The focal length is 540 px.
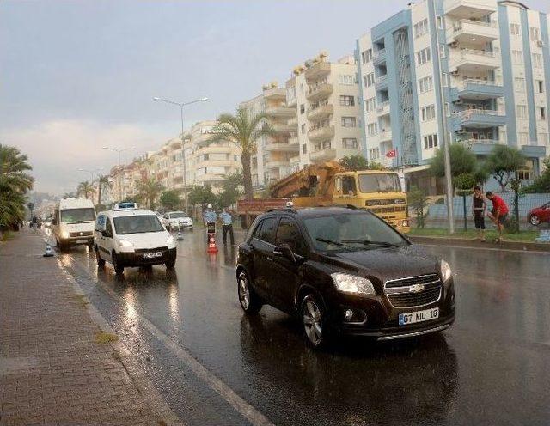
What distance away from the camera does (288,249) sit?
6625mm

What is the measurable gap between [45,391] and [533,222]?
2313cm

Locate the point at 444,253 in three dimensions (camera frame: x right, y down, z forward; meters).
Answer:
(4.86, 1.17, 15.45)

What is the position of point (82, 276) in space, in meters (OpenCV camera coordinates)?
(-5.15, 1.72, 14.46)

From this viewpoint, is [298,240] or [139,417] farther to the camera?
[298,240]

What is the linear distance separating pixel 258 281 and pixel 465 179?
110 feet

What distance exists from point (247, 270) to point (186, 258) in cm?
1036

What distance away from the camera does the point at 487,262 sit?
511 inches

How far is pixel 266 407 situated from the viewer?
4.52 metres

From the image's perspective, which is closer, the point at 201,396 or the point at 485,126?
the point at 201,396

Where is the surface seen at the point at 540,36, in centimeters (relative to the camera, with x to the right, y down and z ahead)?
(2603, -1728, 5278)

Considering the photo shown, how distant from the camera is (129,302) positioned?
10055 millimetres

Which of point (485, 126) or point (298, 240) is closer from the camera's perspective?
point (298, 240)

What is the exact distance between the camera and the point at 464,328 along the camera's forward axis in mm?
6766

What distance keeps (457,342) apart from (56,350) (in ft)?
15.5

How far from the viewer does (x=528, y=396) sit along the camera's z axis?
14.5 ft

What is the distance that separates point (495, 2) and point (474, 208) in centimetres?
3840

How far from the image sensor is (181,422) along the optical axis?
4.28m

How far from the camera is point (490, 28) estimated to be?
157 ft

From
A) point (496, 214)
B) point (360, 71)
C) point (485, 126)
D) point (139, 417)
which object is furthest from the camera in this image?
point (360, 71)

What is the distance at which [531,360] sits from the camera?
5359mm

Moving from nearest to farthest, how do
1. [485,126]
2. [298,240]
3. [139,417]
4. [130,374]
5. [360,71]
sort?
[139,417] → [130,374] → [298,240] → [485,126] → [360,71]

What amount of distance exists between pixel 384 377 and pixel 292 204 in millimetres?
21150
